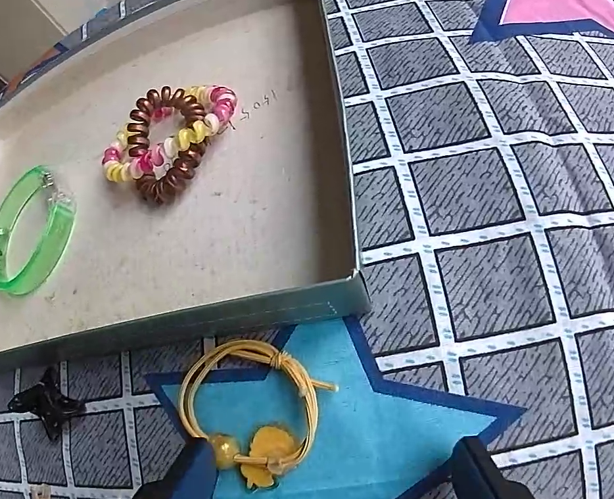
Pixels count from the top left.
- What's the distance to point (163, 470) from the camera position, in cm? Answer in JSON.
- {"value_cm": 13}
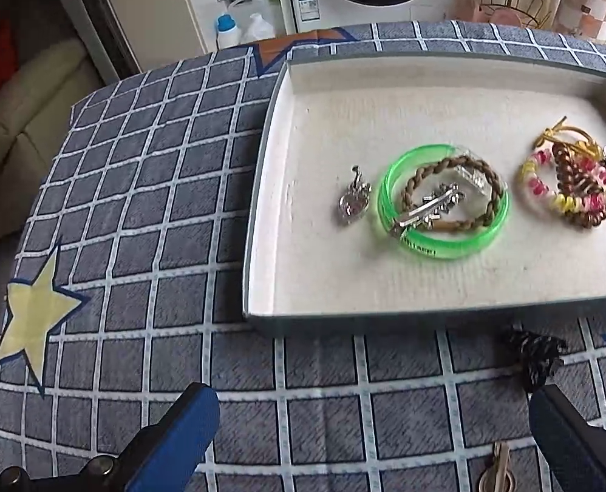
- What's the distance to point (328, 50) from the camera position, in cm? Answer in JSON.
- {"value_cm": 33}
